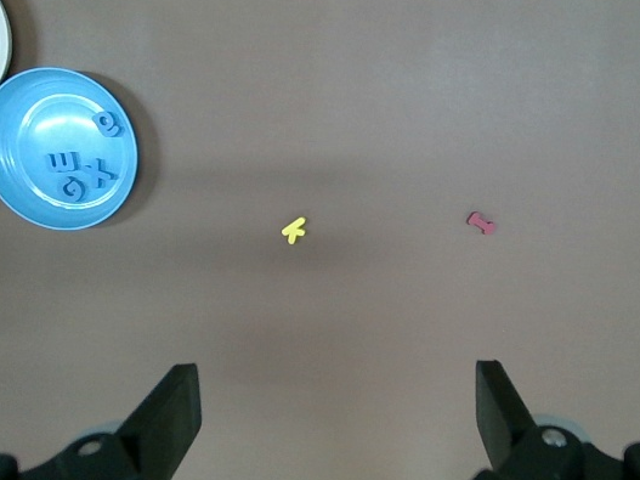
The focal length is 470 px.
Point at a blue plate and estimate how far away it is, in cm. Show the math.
Location: (55, 134)
Opposite edges: (58, 68), (58, 229)
Span in pixels = 229 − 68 = 161 px
Real span ≈ 19.8 cm
Depth = focal length × real span / span in pixels = 470 × 19.8 / 161 = 57.8 cm
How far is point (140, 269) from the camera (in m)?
0.61
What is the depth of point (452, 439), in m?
0.64
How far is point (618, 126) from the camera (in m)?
0.56
